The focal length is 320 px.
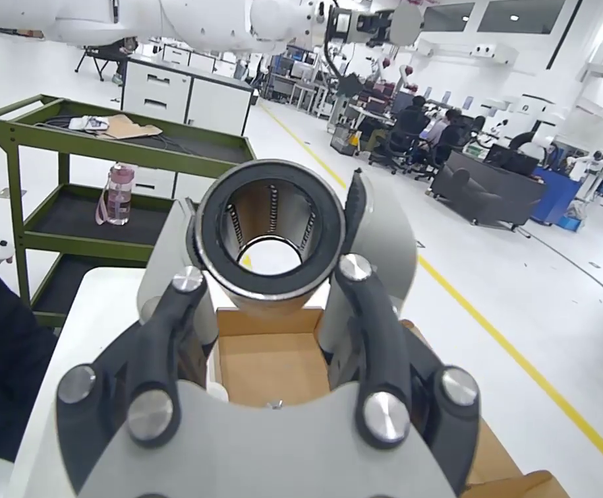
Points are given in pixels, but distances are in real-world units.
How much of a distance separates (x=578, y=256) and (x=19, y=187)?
14.166ft

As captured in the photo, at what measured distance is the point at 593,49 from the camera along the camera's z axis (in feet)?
13.807

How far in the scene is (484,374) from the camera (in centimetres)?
154.6

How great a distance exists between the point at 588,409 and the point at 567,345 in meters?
0.472

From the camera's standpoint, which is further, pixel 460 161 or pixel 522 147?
pixel 460 161

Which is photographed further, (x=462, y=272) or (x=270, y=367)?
(x=462, y=272)

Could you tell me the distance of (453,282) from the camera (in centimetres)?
215.5

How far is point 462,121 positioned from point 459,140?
9.87 inches

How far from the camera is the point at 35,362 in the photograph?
66.0 centimetres

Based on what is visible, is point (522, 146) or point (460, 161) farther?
point (460, 161)

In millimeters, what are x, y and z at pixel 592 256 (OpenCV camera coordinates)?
(3069, 103, 3343)

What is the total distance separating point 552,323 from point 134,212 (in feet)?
8.109

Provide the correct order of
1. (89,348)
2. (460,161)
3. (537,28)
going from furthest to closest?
(537,28) > (460,161) > (89,348)

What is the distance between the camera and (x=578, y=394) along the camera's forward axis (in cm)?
160.6

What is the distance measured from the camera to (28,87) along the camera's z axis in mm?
2757

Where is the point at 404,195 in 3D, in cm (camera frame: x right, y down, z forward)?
(109.2, -57.3, 338.1)

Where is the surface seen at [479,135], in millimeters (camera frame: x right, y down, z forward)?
(2099, -1326, 3607)

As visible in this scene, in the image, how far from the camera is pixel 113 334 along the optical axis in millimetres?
544

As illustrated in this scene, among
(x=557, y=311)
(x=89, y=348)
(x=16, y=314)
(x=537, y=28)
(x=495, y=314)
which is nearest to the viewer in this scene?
(x=89, y=348)

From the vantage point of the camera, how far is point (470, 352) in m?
1.637

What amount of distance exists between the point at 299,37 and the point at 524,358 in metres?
1.922

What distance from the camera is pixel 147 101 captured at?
5.118 ft

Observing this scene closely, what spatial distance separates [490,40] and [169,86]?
6.309m
